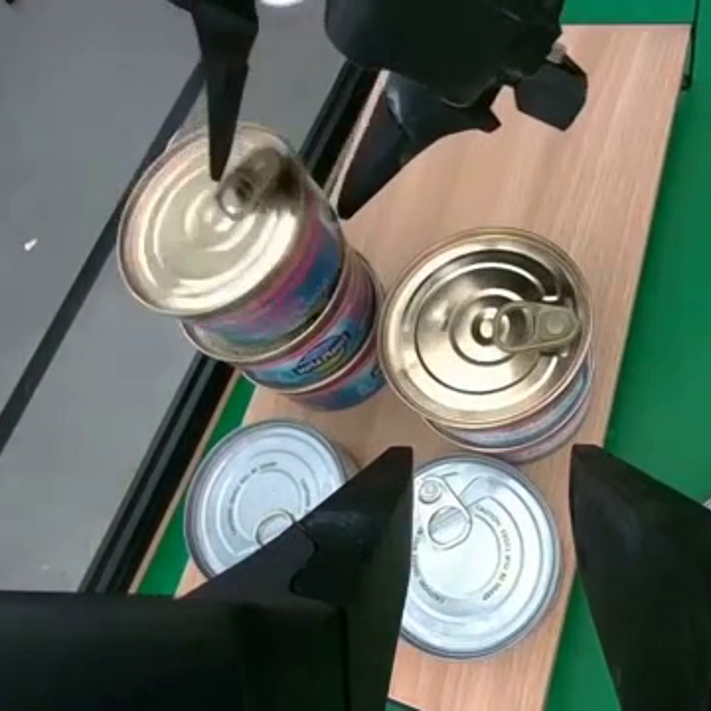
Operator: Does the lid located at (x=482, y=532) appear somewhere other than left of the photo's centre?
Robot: Yes.
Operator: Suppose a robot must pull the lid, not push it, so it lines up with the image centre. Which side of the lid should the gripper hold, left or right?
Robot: Left.
